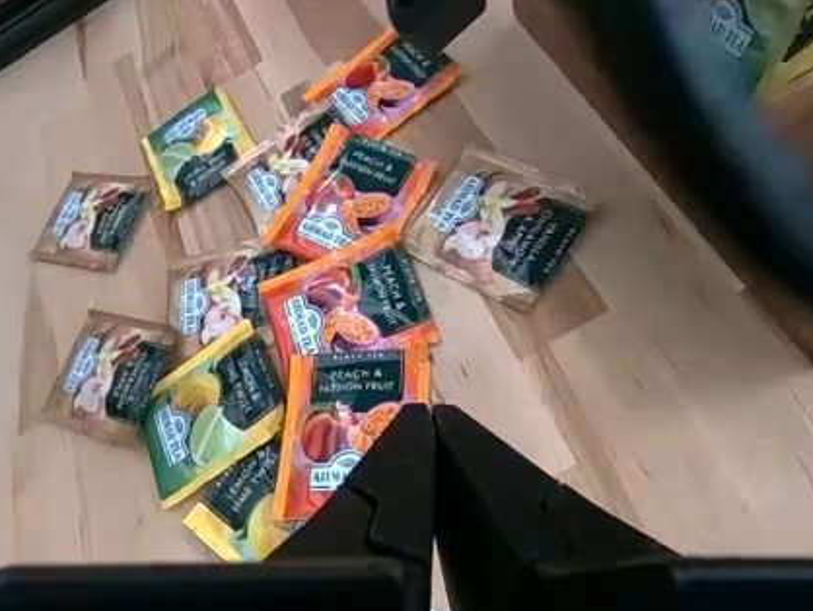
What 3D move in camera directions (left/right, up/down, forward/back) takes the brand logo seen at (456, 211) to the position of the lime-green packet seen at (218, 399)? Report lengths in cm. Use signs: + is left and up and forward. Return JSON.
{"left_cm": 11.5, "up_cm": -9.1, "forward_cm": -0.3}
Tell me whether the lime-green packet seen at (218, 399) is left or right of the red-orange packet seen at (356, 195) in the image. Return JSON.
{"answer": "left"}
Image question: is the red-orange packet seen at (356, 195) up or down from the lime-green packet seen at (218, 399)? Return JSON.
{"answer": "up"}
Would the lime-green packet seen at (218, 399) be narrow enough to fit between fingers spread 9 cm apart? Return JSON.
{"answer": true}
